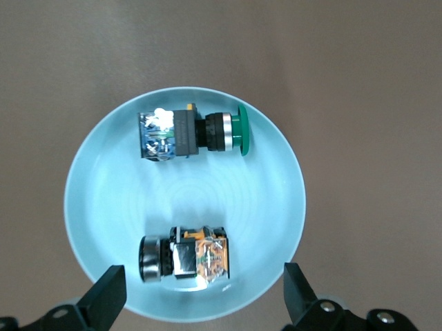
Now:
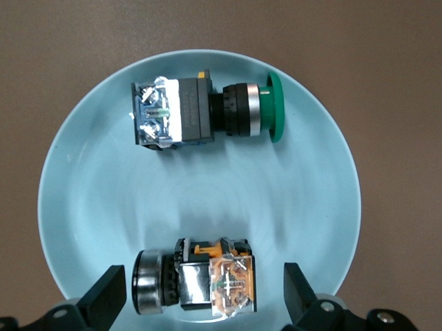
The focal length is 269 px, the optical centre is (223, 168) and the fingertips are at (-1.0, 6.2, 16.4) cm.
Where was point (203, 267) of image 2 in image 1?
[190, 246]
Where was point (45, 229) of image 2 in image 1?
[70, 220]
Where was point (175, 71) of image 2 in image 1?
[169, 100]
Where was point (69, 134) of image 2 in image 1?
[88, 148]
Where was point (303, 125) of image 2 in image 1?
[265, 142]
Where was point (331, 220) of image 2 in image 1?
[286, 211]
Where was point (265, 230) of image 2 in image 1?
[237, 219]
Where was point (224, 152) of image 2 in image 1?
[206, 161]
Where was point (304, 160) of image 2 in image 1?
[267, 167]
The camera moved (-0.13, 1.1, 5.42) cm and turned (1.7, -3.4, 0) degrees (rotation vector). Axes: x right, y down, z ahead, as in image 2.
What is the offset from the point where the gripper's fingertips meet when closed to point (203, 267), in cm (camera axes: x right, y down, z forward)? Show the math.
In image 1: (190, 246)
Lens distortion: small, but the shift is too small to rely on once the turn is undone
Depth by eye ~ 14.4 cm
Right of the camera = (x - centre x) * depth / focal length = (203 - 223) * 14.4 / 269 = -1.1 cm
Down from the camera = (y - centre y) * depth / focal length = (267 - 168) * 14.4 / 269 = 5.3 cm
Offset = (right, down, depth) - fingertips = (-1.1, 5.3, 14.4) - (-1.0, 6.2, 16.4) = (-0.1, -0.9, -2.0) cm
Would closing now pinch that exact spot? maybe
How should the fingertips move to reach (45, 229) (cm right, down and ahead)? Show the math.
In image 1: (70, 220)
Lens distortion: small
Corrected for the turn = (70, 220) rotated by (-1.7, 3.4, 0) degrees = (90, 227)
Disparity in x = 90 - 45 = 45 px
Pixels from centre = 90 - 223 = -133 px
Depth = (focal length * move right - pixels from centre * move ahead) / disparity = (269 * (-0.13) - (-133) * 5.42) / 45 = (-34.97 - (-720.86)) / 45 = 685.89 / 45 = 15.2 cm
Right of the camera ~ -10.2 cm
Down from the camera ~ 3.5 cm
Offset = (right, down, depth) - fingertips = (-10.2, 3.5, 15.2) - (-1.0, 6.2, 16.4) = (-9.2, -2.7, -1.2) cm
Would closing now pinch that exact spot? no
